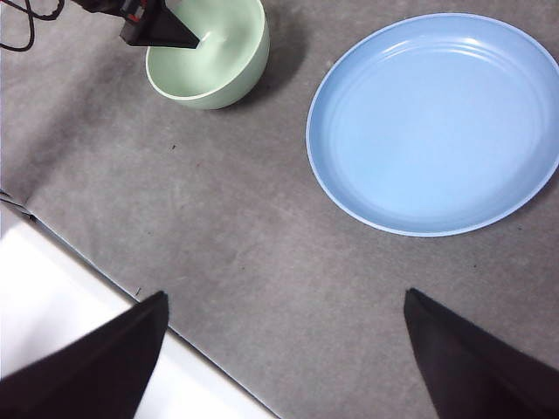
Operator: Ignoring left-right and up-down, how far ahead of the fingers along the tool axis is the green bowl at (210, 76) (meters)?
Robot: around 0.358 m
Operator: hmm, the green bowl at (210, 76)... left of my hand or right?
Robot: left
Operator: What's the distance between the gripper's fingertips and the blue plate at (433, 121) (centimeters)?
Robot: around 27.2 cm
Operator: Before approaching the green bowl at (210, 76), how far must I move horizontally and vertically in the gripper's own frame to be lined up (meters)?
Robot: 0.084 m left, 0.050 m up
